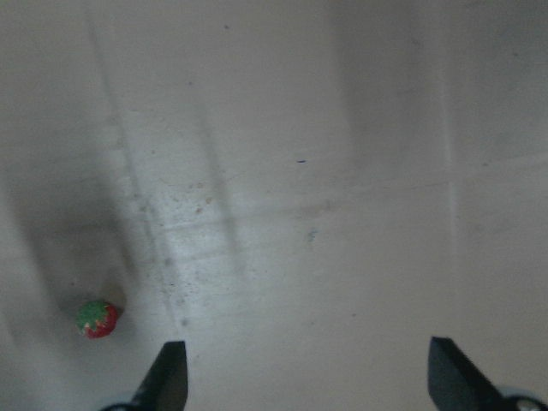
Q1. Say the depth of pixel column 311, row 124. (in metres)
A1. Its depth is about 0.302 m.

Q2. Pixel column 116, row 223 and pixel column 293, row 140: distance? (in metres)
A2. About 0.161 m.

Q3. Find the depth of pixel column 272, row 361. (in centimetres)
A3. 35.8 cm or so.

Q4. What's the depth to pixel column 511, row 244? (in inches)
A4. Roughly 12.7 in from the viewpoint.

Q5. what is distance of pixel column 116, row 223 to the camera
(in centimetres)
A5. I'd say 32.8 cm.

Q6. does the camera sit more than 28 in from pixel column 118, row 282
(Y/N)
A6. N

